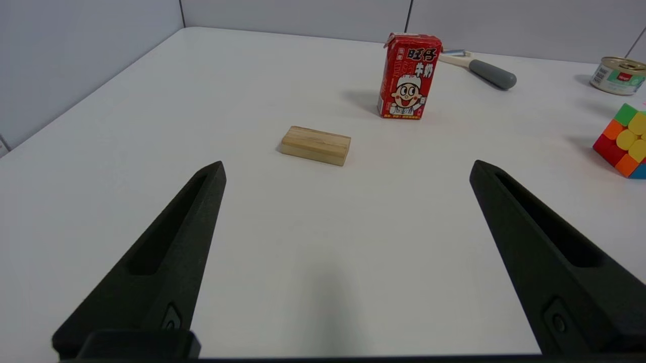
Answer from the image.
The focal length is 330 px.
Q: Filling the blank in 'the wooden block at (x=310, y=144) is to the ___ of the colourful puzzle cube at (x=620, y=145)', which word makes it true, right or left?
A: Left
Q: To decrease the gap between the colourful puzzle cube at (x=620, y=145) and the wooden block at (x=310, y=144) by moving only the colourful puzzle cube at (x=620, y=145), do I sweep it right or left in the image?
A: Left
